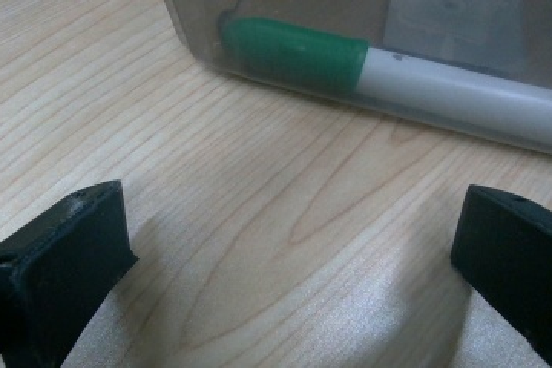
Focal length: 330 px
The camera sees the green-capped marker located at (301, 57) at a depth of 4.2 in.
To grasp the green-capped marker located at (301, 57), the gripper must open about 0.7 in.
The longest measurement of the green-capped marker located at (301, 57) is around 1.8 in.
